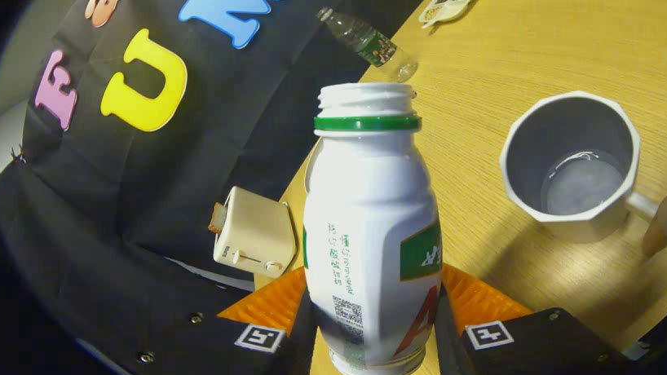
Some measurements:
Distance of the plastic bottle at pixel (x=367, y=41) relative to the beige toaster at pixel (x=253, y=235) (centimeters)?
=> Straight line: 46.2 cm.
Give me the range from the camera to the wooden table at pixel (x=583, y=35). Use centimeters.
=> 16.6 cm.
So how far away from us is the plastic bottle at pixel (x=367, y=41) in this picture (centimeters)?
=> Somewhere near 41.2 cm.
